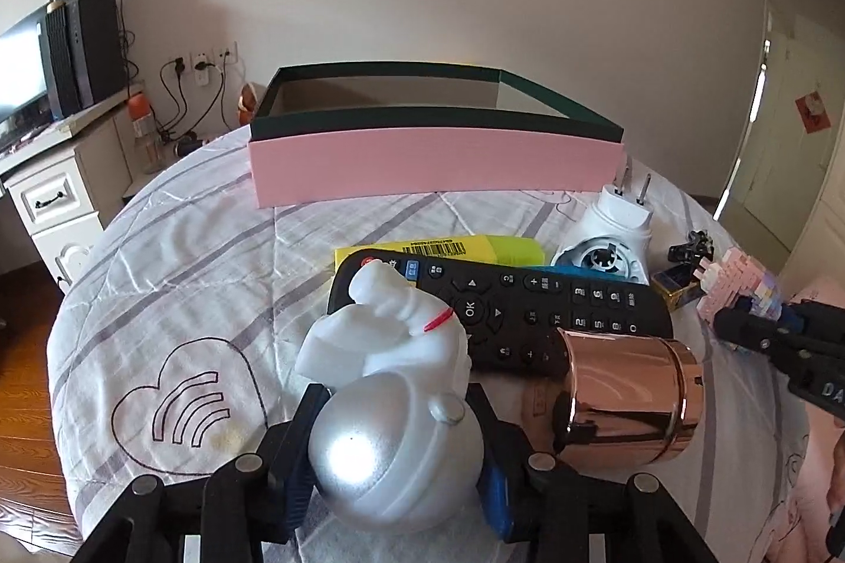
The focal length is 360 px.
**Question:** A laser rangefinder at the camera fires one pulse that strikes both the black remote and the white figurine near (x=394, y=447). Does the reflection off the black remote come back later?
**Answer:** yes

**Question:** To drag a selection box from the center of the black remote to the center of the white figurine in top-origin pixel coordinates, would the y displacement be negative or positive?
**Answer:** positive

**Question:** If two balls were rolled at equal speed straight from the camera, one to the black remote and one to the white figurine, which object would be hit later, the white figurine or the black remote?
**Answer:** the black remote

